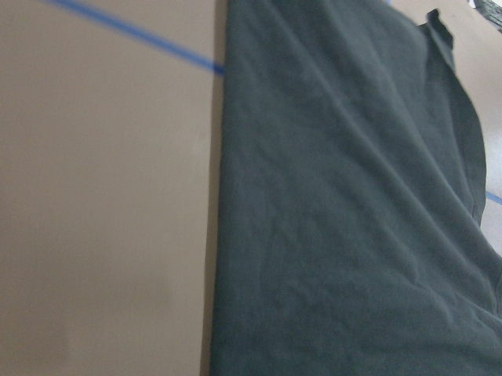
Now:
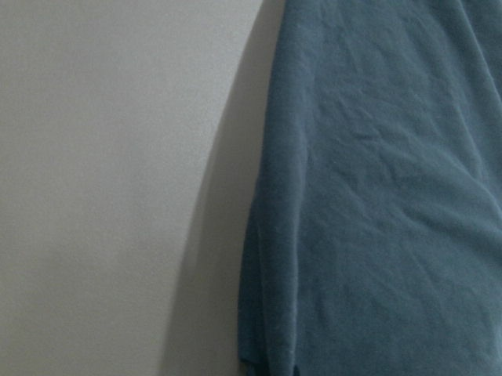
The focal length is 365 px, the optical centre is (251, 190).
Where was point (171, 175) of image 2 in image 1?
out of view
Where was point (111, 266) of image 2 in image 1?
out of view
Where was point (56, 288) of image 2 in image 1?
out of view
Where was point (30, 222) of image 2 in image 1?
out of view
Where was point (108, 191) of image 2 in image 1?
out of view
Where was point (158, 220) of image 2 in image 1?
out of view
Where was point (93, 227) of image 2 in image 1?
out of view
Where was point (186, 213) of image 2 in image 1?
out of view
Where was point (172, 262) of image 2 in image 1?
out of view
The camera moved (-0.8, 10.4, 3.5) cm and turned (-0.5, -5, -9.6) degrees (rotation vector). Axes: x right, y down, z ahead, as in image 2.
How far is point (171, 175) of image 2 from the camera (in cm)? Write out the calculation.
Same point in image 1: out of view, so can't triangulate
Estimated depth ≈ 15.8 cm
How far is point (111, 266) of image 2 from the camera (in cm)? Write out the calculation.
Same point in image 1: out of view, so can't triangulate
Estimated depth ≈ 14.0 cm
